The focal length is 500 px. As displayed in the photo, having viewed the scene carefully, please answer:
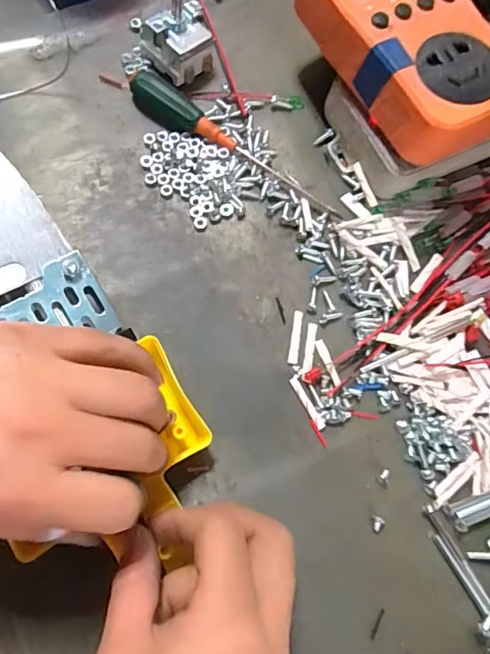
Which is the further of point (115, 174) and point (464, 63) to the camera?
point (115, 174)

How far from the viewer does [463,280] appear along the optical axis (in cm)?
29.1

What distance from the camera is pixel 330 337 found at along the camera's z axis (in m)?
0.275

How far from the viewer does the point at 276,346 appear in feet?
0.886

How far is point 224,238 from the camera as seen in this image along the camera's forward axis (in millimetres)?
285

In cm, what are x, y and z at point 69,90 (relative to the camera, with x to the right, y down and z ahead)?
(-10.7, -14.2, 29.5)

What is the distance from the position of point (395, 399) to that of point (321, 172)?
140mm

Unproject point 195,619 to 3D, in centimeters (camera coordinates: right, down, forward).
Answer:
(-1.7, 9.8, 16.2)

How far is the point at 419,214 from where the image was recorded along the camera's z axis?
298mm

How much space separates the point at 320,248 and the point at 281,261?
0.076ft

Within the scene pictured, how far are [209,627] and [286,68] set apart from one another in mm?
314

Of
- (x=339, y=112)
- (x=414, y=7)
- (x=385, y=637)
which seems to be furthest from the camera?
(x=339, y=112)

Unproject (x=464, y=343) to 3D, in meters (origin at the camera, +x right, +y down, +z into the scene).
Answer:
(0.117, 0.010, 0.283)

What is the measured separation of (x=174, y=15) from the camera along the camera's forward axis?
293mm

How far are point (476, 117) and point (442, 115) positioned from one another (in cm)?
1.6

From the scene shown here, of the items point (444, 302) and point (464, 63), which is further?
point (444, 302)

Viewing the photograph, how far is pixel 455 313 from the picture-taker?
0.285 metres

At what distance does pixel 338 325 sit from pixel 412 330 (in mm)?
40

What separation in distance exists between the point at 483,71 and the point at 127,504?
25.7cm

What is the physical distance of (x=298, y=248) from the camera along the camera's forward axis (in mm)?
287

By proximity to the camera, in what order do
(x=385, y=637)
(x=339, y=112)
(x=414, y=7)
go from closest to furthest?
1. (x=385, y=637)
2. (x=414, y=7)
3. (x=339, y=112)

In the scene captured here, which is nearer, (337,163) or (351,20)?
(351,20)

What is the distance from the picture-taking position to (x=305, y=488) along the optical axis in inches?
9.89
